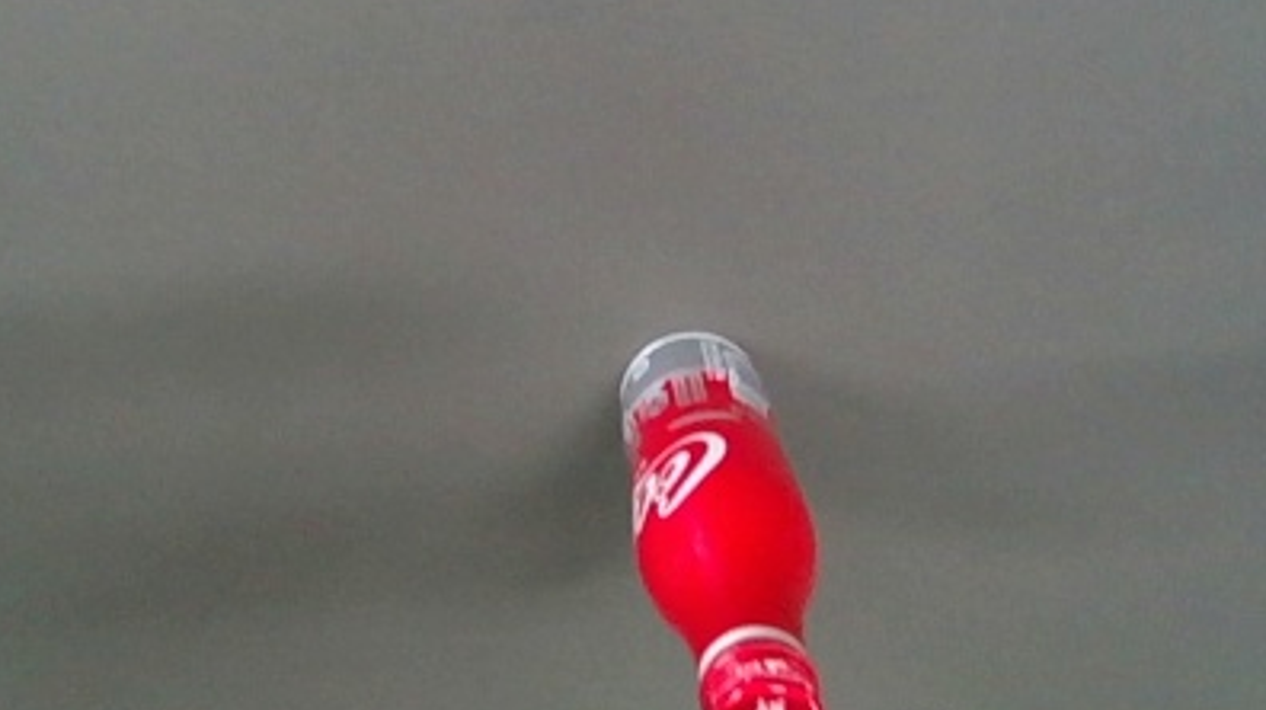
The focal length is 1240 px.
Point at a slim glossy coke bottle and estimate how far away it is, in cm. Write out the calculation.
Location: (720, 516)
Edge pixels: (644, 580), (811, 525)
Apparent span = √((811 - 644)² + (580 - 525)²) = 176 px
Physical span ≈ 4.8 cm
Distance from the camera = focal length × physical span / apparent span = 1240 × 4.8 / 176 = 33.8 cm
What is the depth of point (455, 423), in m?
0.45
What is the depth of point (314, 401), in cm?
44.5
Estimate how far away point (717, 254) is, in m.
0.43
